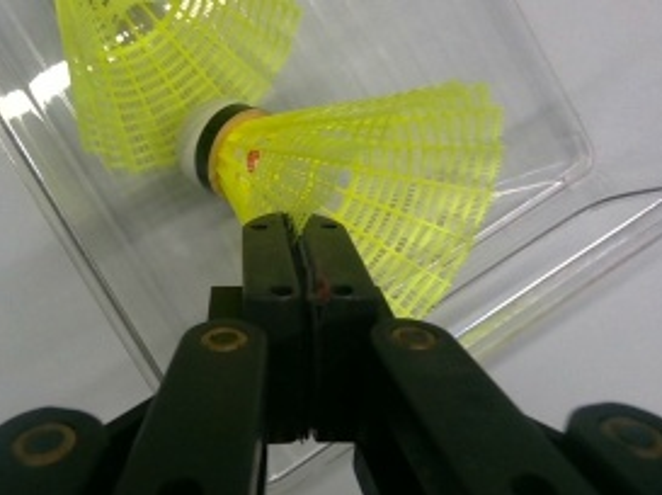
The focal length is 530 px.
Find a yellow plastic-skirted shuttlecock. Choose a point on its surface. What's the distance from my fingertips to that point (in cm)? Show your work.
Where the fingertips would meet: pixel (285, 268), depth: about 10.8 cm
Yellow plastic-skirted shuttlecock: pixel (163, 54), depth: about 15.0 cm
Ahead = object depth - fingertip depth = 15.0 - 10.8 = 4.2 cm
Right of the fingertips: about -3.3 cm
Down from the fingertips: about -6.3 cm
Distance = sqrt(ahead^2 + right^2 + down^2) = sqrt(4.2^2 + (-3.3)^2 + (-6.3)^2) = 8.3 cm
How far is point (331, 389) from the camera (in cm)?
8.8
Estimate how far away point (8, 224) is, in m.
0.160
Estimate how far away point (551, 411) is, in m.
0.186
